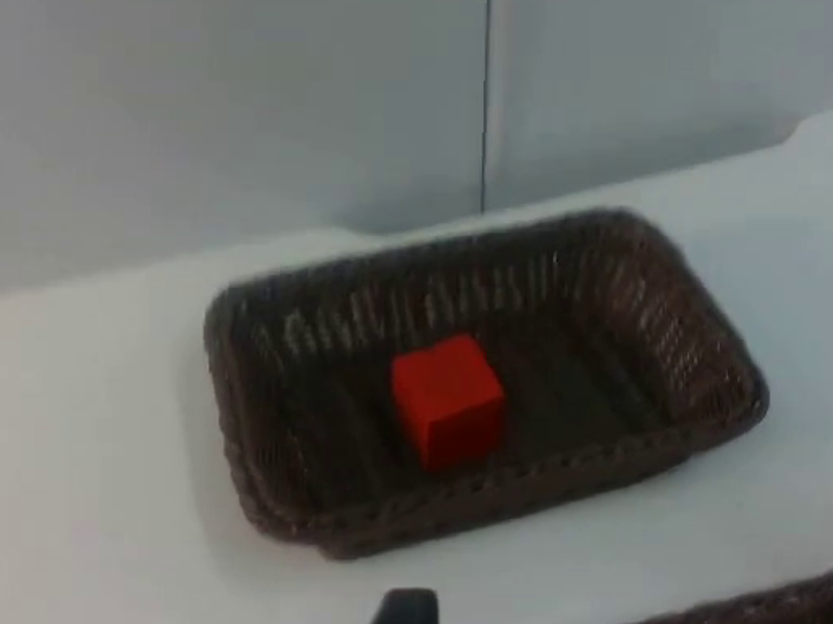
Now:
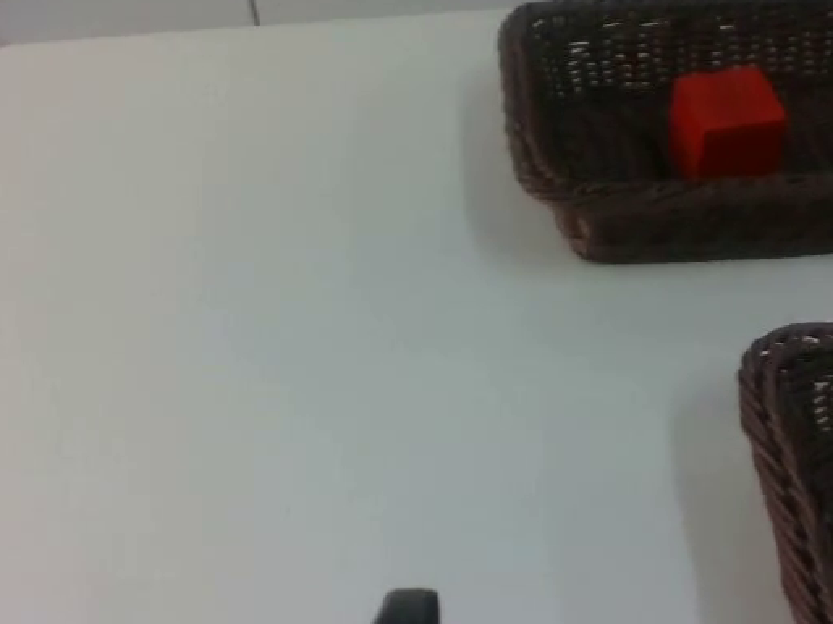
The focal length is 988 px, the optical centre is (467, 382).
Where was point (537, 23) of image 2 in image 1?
[244, 306]
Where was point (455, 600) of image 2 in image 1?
out of view
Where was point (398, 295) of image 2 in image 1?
out of view
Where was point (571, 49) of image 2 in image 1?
[285, 323]
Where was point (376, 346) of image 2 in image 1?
out of view
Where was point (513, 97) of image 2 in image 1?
[228, 413]
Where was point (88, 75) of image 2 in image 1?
out of view
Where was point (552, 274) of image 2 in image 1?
[302, 581]
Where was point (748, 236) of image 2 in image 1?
[489, 514]
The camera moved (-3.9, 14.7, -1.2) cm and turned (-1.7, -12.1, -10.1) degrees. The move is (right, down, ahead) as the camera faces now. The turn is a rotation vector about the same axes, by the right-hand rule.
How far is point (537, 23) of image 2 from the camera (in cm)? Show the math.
Match in image 1: (244, 306)
Lens distortion: small
With the camera's turn undone = (244, 306) rotated by (1.7, 12.1, 10.1) degrees = (474, 260)
Shift in y = 260 - 23 = 237 px
Pixels from centre = 260 - 382 = -122 px
Depth = (focal length * move down - pixels from centre * move ahead) / shift = (988 * 14.7 - (-122) * (-1.2)) / 237 = (14523.6 - 146.4) / 237 = 14377.2 / 237 = 60.7 cm
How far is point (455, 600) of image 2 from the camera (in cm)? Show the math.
Match in image 1: out of view, so can't triangulate
Depth ~ 43.6 cm
